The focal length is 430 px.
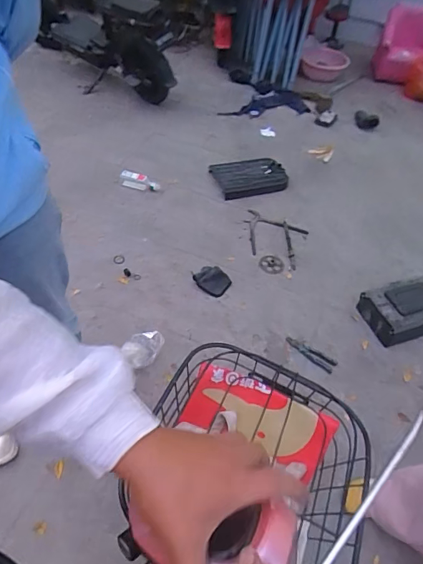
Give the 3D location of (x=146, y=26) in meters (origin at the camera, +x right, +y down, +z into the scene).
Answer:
(-0.371, -1.453, 2.451)

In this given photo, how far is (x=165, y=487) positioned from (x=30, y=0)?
685mm

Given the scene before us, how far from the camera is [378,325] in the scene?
1.71 metres

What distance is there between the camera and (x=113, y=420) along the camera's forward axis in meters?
0.31

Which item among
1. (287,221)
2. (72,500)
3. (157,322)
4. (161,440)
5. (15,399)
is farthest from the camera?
(287,221)

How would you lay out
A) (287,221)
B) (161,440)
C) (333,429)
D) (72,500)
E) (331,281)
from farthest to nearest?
(287,221) → (331,281) → (72,500) → (333,429) → (161,440)

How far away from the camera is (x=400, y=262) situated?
1.99m

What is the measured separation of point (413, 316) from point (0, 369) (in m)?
1.67

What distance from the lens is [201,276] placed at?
1797 mm

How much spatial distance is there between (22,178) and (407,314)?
1482 millimetres

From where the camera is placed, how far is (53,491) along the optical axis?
1.22m

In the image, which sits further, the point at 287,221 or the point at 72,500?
the point at 287,221

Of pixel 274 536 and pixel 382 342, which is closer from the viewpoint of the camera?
pixel 274 536

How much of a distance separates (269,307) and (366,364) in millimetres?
423

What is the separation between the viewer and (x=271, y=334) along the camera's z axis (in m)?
1.68

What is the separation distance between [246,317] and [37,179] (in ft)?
3.69

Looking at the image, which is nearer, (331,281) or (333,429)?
(333,429)

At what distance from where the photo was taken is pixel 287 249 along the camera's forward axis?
2006mm

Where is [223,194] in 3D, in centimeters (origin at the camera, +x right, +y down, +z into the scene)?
(6.0, -45.7, 224.6)

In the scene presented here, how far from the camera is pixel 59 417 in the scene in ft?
0.97

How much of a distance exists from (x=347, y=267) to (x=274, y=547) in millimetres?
1710

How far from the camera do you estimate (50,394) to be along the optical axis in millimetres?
298

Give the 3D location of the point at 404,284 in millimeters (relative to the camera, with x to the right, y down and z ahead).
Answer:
(790, 9, 1764)
